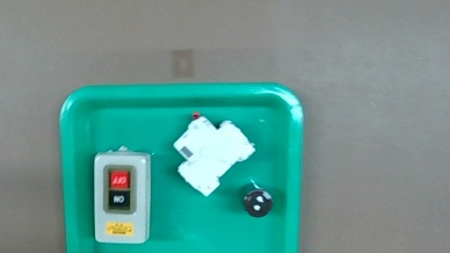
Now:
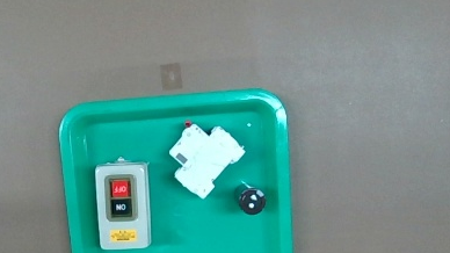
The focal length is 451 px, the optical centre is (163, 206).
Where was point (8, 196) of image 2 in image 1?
[5, 178]
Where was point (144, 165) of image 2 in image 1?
[147, 156]
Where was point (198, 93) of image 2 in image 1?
[210, 83]
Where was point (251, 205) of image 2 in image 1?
[256, 208]
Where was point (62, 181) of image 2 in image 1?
[61, 166]
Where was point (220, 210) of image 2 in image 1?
[224, 209]
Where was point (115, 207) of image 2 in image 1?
[113, 198]
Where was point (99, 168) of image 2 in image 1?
[98, 157]
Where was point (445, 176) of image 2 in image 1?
out of view
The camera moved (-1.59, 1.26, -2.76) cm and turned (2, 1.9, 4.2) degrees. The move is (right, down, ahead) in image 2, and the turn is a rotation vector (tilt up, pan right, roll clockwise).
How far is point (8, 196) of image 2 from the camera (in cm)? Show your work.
Match in image 1: (5, 178)
Lens distortion: small
Corrected for the turn = (5, 178) rotated by (-2, -1.9, -4.2) degrees = (-13, 206)
Parallax in x = -13 − 8 = -21 px
Pixels from centre = -13 − 163 = -176 px
Depth = (focal length × move right − pixels from centre × move ahead) ÷ parallax = (451 × (-1.59) − (-176) × (-2.76)) ÷ (-21) = (-717.09 − 485.76) ÷ (-21) = -1202.85 ÷ (-21) = 57.3 cm
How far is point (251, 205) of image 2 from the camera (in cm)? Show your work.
Match in image 1: (256, 208)
Lens distortion: small
Corrected for the turn = (256, 208) rotated by (-2, -1.9, -4.2) degrees = (241, 217)
Parallax in y = 217 − 205 = 12 px
Pixels from centre = 217 − 206 = 11 px
Depth = (focal length × move down − pixels from centre × move ahead) ÷ parallax = (451 × 1.26 − 11 × (-2.76)) ÷ 12 = (568.26 − (-30.36)) ÷ 12 = 598.62 ÷ 12 = 49.9 cm
